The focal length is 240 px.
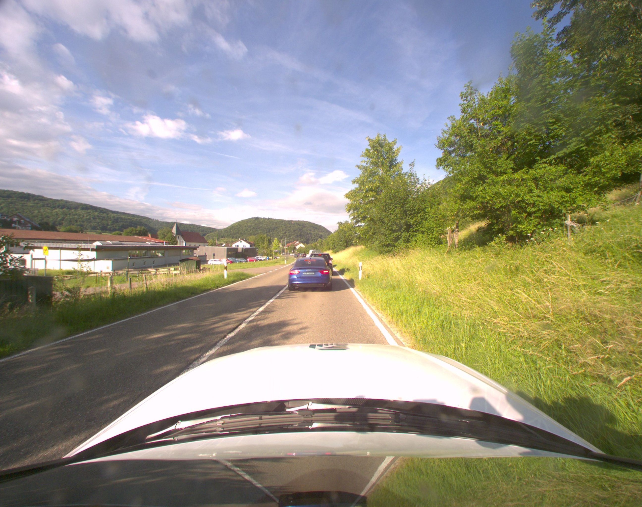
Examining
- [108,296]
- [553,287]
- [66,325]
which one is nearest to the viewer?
[553,287]

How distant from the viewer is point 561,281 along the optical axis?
452cm

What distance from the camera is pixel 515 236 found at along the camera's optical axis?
30.3ft

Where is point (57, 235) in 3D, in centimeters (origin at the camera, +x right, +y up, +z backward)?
(-6367, 383, -5712)

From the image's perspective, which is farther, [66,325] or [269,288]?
[269,288]

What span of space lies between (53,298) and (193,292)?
3.63 meters

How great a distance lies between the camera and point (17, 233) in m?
4.96

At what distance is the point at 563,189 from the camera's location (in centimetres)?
730

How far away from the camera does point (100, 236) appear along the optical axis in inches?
2734

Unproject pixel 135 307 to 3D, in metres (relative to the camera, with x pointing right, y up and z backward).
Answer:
(-5.21, -1.51, -6.61)

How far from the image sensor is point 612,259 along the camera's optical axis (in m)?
5.15

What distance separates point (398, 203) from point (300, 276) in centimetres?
1331

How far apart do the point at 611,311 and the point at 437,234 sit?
15679mm

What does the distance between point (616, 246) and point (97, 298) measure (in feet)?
44.1

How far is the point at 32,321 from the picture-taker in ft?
15.9

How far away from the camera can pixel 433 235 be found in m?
18.4

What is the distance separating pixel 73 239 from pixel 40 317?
74397 mm

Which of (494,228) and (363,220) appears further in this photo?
(363,220)

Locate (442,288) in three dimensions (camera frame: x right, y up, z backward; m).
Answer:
(3.29, -1.00, -6.76)

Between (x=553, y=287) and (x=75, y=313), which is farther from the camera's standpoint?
(x=75, y=313)

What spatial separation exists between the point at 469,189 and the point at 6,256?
40.7 feet

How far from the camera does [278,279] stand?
14.3 meters

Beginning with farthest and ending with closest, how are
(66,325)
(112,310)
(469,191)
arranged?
(469,191) → (112,310) → (66,325)
